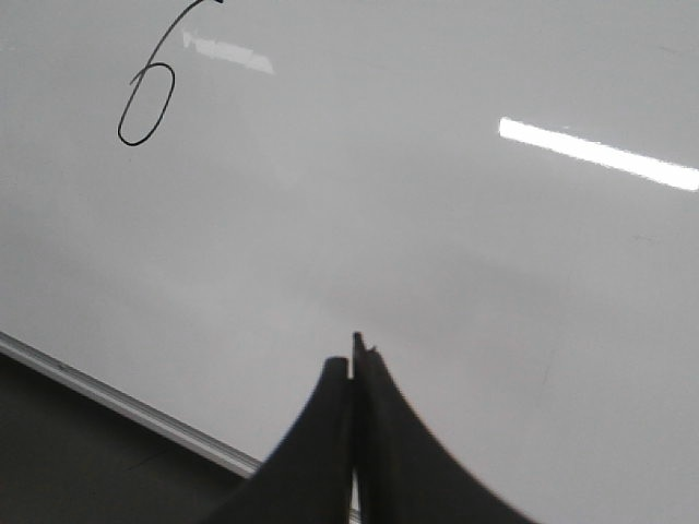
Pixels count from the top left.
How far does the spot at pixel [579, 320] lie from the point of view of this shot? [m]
0.322 m
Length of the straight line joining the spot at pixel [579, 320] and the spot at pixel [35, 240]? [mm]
423 mm
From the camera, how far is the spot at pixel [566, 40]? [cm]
30.3 cm
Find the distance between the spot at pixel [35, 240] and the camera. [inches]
17.9 in
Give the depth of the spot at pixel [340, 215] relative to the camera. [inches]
14.2 in
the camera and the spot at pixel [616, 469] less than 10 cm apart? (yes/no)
no
